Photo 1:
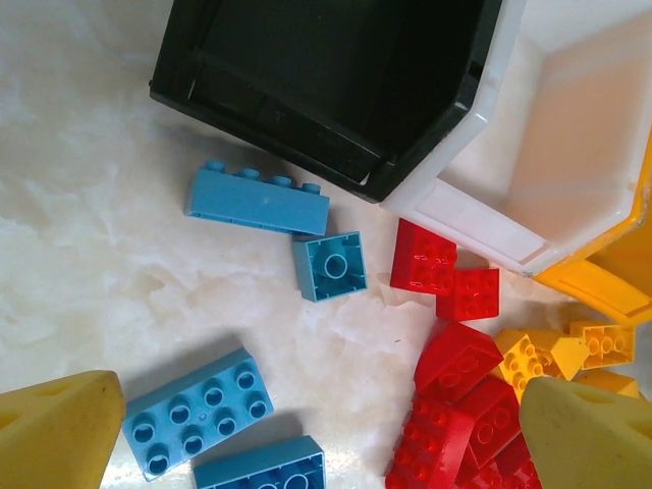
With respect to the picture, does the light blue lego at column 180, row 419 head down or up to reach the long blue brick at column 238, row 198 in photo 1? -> Up
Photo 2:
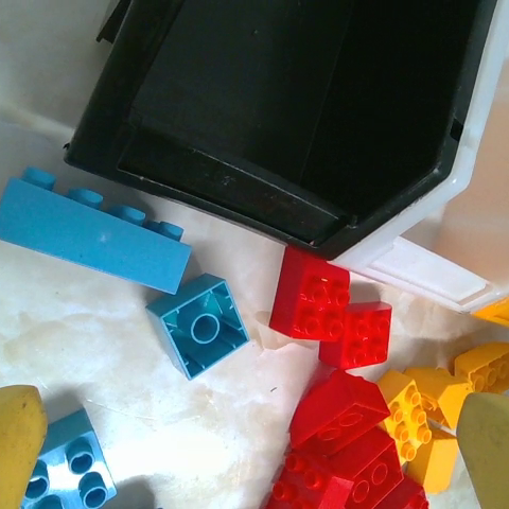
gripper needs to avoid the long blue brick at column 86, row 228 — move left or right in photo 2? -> Right
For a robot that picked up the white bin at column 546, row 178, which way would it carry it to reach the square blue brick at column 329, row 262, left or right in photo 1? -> Left
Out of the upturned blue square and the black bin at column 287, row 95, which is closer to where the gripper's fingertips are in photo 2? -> The upturned blue square
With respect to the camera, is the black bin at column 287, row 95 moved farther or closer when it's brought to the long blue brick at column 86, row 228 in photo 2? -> Closer
